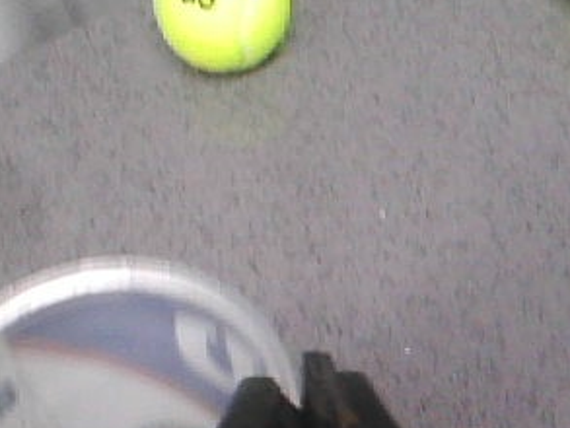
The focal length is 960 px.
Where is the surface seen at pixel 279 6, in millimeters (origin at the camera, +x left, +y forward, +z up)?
(3, 453, 98)

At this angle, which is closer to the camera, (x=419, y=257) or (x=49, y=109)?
(x=419, y=257)

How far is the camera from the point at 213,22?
1.450 feet

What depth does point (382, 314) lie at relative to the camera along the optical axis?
0.411 meters

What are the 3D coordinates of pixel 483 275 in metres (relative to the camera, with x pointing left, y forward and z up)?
(-0.087, 0.418, -0.027)

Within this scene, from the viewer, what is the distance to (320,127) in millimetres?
470

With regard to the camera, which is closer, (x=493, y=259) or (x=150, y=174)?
(x=493, y=259)

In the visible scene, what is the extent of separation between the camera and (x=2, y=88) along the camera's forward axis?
1.639 feet

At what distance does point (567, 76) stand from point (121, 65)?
0.745 feet

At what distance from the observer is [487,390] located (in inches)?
15.29

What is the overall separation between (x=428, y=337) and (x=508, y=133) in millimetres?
116

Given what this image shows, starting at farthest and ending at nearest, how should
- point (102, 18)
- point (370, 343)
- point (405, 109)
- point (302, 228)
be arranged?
point (102, 18) → point (405, 109) → point (302, 228) → point (370, 343)

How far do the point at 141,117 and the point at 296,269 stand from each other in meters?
0.121

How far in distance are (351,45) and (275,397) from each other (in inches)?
16.16

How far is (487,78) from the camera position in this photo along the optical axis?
18.82 inches

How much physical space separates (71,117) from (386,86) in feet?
0.524

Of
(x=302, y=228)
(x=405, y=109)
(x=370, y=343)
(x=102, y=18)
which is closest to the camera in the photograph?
(x=370, y=343)

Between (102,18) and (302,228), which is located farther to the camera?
(102,18)

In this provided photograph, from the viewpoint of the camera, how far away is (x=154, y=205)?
452mm

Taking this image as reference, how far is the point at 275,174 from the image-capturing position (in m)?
0.457

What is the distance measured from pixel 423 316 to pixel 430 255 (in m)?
0.031

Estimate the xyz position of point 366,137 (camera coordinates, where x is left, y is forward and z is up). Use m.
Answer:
(-0.040, 0.465, 0.037)

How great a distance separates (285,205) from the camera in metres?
0.446
